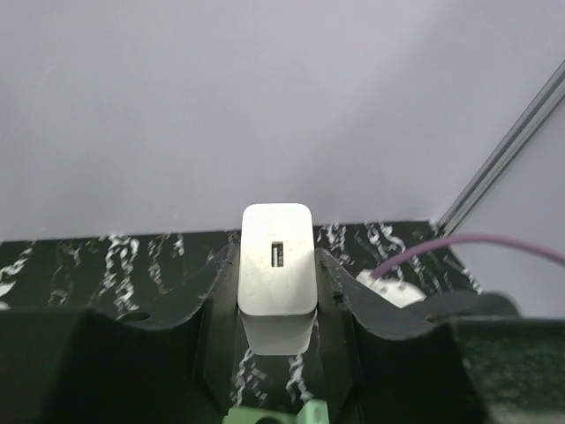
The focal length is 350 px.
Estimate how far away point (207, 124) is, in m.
0.419
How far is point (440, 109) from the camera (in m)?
0.512
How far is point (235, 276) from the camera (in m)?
0.122
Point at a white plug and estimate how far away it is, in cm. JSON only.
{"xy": [277, 291], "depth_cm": 12.8}
